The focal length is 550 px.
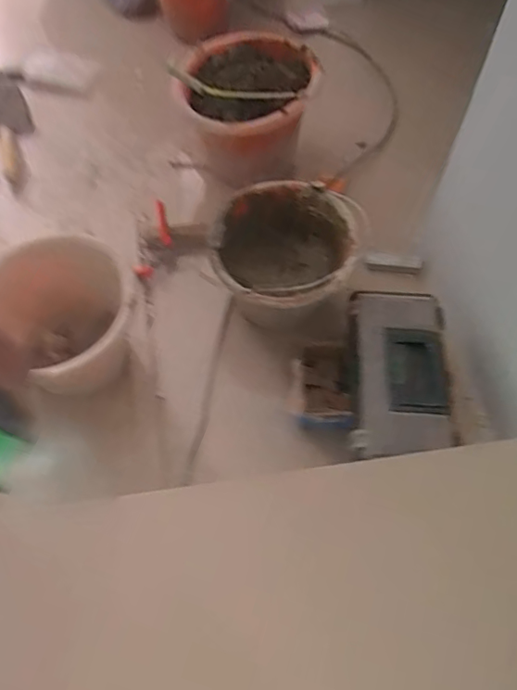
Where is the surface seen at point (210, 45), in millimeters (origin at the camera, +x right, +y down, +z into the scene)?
(-92, -576, 1065)

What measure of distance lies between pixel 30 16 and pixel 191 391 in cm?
139.7

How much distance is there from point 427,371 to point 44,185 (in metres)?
0.882

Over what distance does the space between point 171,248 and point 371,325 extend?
0.408 metres

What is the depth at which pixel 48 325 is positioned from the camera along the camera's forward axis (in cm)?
96.1

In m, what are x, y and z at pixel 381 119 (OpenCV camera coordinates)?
(0.253, -0.464, 1.136)

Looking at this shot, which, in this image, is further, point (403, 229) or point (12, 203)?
point (403, 229)

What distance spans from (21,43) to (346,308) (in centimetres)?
147.8

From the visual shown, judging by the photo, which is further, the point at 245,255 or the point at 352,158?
the point at 352,158

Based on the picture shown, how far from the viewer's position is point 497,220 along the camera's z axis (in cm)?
134.1

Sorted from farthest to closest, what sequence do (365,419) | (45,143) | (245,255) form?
(45,143), (245,255), (365,419)

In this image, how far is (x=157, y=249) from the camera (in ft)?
3.373

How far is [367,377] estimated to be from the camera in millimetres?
817

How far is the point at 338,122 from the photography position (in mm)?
1136

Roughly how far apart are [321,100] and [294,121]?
157 mm

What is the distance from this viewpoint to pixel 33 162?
1.200 meters

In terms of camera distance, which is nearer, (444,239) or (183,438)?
(183,438)

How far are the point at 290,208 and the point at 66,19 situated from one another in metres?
1.171

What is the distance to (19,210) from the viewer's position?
3.642 feet

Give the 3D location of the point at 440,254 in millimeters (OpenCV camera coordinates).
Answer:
(477, -237, 1447)

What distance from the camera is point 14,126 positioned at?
1.229 metres

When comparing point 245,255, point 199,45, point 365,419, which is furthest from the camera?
point 199,45

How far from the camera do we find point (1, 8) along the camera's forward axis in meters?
1.692
